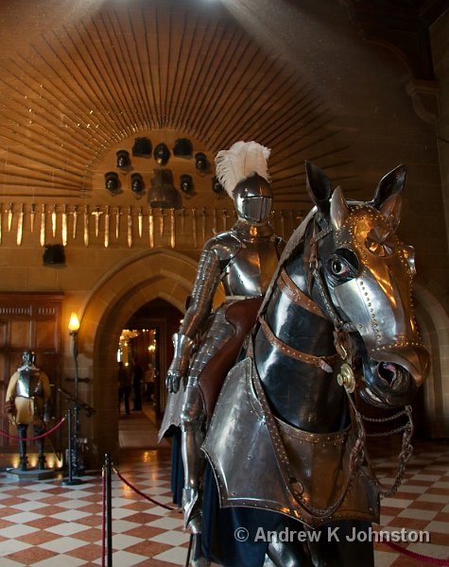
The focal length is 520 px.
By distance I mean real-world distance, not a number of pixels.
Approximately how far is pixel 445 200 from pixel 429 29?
3110 millimetres

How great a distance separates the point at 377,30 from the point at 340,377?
8.80 m

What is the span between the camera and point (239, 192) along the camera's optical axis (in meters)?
2.72

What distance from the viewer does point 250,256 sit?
260 centimetres

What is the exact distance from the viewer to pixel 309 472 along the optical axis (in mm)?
1592

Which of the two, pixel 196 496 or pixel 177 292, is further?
pixel 177 292

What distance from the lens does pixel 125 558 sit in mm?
3215

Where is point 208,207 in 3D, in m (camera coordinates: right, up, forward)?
(-0.23, 1.11, 7.54)

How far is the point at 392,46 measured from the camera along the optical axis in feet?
28.2

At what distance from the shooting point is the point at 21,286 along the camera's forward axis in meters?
6.96

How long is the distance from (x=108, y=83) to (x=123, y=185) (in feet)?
4.86

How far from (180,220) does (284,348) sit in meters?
5.97

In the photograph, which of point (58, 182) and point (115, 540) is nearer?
point (115, 540)

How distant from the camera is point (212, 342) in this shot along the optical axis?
90.6 inches

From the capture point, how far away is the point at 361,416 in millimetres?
1473

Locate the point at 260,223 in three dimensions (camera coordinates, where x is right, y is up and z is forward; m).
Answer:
(0.19, 0.32, 2.71)

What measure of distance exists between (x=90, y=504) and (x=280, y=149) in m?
5.54

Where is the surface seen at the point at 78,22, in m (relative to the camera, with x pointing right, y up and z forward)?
(-2.09, 3.76, 7.41)

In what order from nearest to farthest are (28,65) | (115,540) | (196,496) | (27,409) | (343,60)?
1. (196,496)
2. (115,540)
3. (27,409)
4. (28,65)
5. (343,60)

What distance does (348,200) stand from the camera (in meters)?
1.59

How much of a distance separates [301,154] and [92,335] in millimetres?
4126

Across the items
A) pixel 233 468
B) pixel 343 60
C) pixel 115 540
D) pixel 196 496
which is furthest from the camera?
pixel 343 60

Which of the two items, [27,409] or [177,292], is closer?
[27,409]
